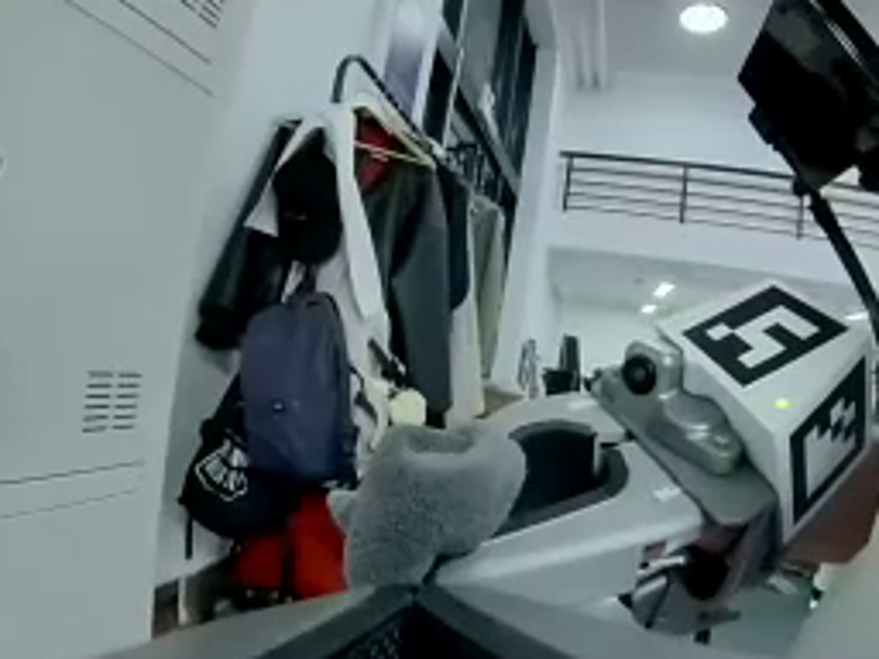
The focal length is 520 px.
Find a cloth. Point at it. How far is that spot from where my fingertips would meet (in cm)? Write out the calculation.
Where the fingertips would meet: at (443, 580), depth: about 11.0 cm
Cloth: at (430, 492), depth: about 14.1 cm
Ahead = object depth - fingertip depth = 14.1 - 11.0 = 3.1 cm
Right of the fingertips: about -0.2 cm
Down from the fingertips: about -1.2 cm
Straight-line distance = sqrt(ahead^2 + right^2 + down^2) = sqrt(3.1^2 + (-0.2)^2 + (-1.2)^2) = 3.3 cm
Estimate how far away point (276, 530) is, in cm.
117.5
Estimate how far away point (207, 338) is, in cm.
120.3
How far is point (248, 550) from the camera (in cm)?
124.4
